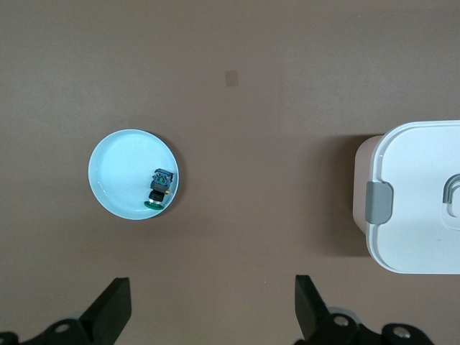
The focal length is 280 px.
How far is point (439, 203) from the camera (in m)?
0.417
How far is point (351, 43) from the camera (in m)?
0.528
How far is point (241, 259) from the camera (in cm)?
59.9
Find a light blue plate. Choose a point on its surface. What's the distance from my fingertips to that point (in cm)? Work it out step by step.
Where the fingertips would meet: at (214, 280), depth ≈ 16.4 cm
Light blue plate: at (125, 159), depth ≈ 57.3 cm
Forward = object depth - fingertip depth = 57.3 - 16.4 = 40.9 cm
Right of the fingertips ≈ -21.0 cm
Down from the fingertips ≈ -9.5 cm
Total distance = √(forward² + right² + down²) = √(40.9² + (-21.0)² + (-9.5)²) = 46.9 cm
